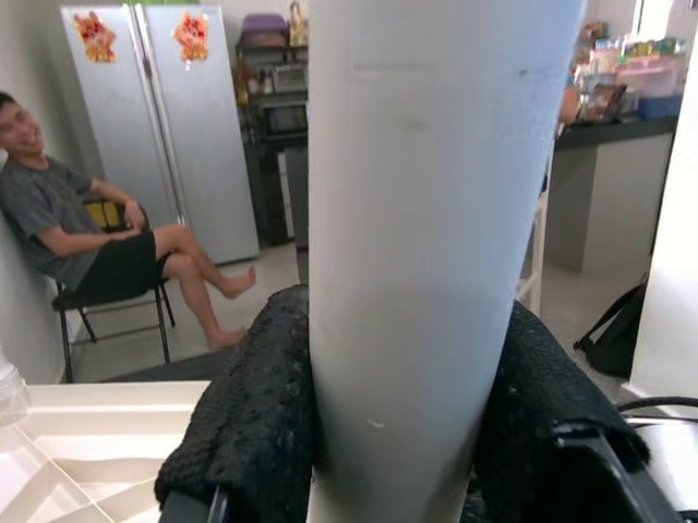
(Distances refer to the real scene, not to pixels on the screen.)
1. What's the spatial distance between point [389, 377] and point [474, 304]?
Approximately 1.5 centimeters
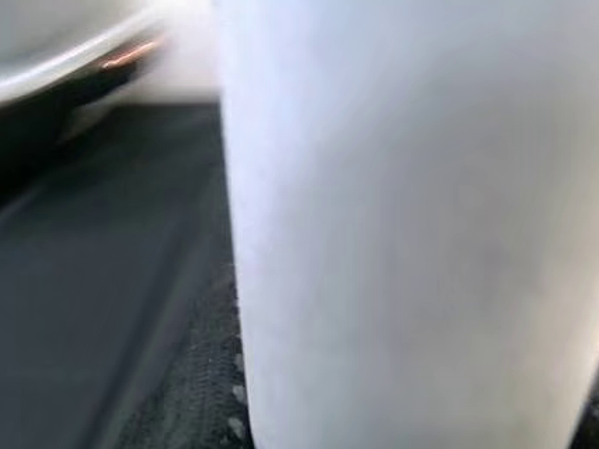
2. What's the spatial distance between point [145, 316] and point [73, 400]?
Approximately 6.3 centimeters
